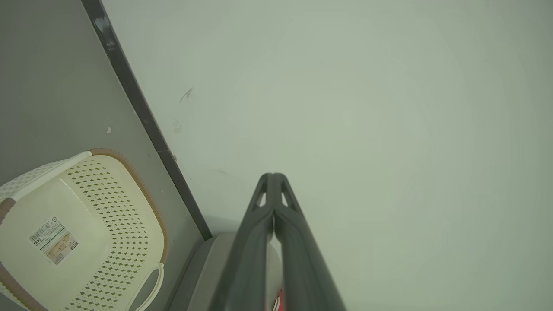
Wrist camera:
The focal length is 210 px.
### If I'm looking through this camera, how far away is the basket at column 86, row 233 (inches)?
Its depth is about 16.5 inches.

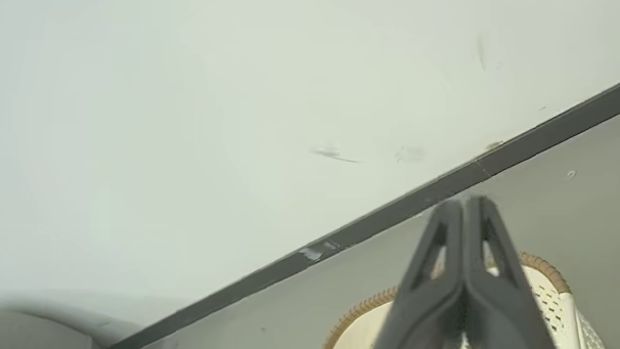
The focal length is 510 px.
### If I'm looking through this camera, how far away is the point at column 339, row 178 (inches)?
Its depth is about 28.8 inches.

